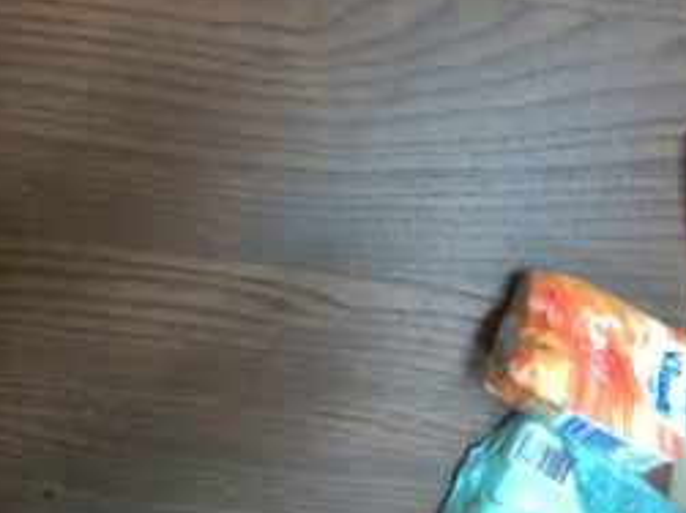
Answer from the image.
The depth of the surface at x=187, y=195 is 35.9 centimeters.
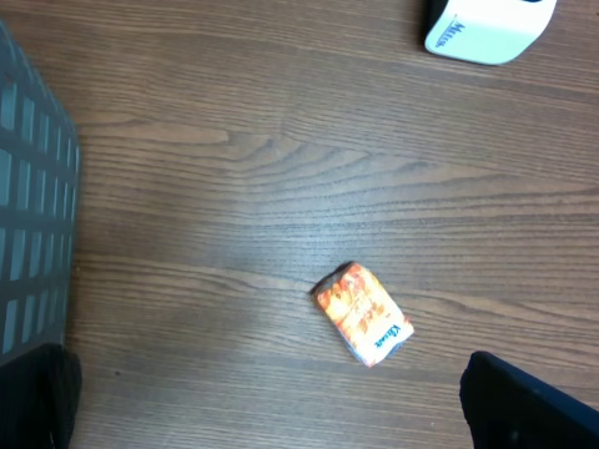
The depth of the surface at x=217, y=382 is 34.5 centimeters.
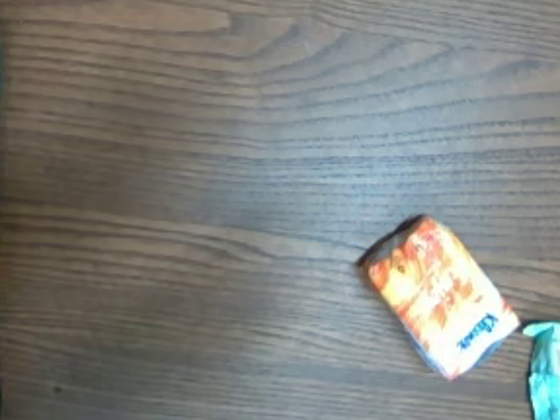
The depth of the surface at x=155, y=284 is 35.9 centimeters.
